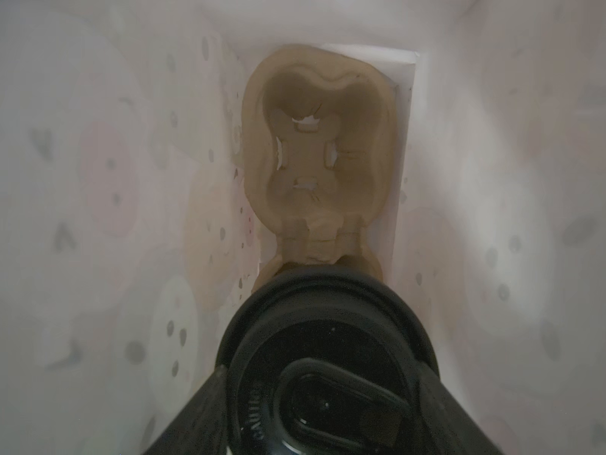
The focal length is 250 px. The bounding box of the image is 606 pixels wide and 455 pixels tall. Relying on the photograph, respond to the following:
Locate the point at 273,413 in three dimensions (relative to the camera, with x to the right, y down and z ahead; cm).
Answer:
(-1.0, 5.6, 8.1)

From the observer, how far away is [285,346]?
3.24 inches

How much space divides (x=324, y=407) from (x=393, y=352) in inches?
1.11

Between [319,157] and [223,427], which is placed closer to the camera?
[223,427]

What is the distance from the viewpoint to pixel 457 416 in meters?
0.067

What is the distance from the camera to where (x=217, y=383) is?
81 mm

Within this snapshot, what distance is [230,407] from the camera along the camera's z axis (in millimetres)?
81

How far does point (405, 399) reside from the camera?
0.081 m

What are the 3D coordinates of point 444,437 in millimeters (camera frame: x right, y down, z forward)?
(36, 50, 65)

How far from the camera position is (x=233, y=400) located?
0.081 metres

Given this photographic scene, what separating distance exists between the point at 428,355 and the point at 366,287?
0.032 m

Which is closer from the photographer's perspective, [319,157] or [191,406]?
[191,406]

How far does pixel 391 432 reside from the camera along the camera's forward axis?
8.1 cm

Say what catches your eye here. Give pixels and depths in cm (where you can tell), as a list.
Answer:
- lidded cup (325, 315)
- pulp carrier (316, 137): 21.0 cm

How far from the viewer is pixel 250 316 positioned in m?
0.094

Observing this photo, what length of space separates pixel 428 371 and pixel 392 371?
1.4 centimetres

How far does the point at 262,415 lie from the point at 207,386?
0.066 feet
